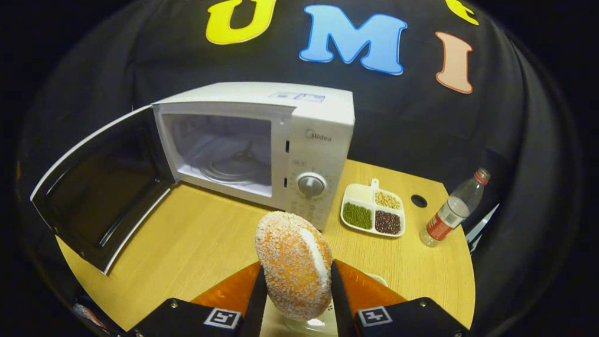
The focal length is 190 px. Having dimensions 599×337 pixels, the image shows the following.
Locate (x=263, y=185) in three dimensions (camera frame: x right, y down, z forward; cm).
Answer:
(-7.5, 4.0, 39.1)

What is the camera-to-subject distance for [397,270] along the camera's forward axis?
10.95 inches

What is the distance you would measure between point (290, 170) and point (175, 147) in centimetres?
31.0

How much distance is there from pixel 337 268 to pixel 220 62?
2.483ft

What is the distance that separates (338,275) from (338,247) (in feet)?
0.805

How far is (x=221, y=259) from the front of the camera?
0.904ft

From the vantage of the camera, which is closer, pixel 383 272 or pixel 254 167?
pixel 383 272

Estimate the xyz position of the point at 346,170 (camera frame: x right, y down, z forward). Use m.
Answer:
(0.138, 0.006, 0.545)

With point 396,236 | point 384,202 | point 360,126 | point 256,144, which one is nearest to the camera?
point 396,236

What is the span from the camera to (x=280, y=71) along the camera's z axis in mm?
562

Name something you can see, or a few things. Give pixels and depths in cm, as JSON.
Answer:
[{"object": "food", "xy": [293, 263], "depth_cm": 10.7}, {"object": "white microwave", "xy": [255, 139], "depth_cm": 55.5}, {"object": "table", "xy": [202, 246], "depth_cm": 29.1}, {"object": "plastic bottle", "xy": [453, 207], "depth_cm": 26.3}]

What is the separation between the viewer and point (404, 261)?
29.6 cm

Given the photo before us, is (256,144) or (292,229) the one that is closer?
(292,229)

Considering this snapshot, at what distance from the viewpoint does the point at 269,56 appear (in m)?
0.534

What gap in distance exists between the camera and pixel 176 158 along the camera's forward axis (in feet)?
1.287

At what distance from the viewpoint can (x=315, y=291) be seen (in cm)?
9.7

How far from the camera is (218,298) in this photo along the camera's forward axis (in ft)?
0.235

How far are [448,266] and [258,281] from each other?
43.2cm
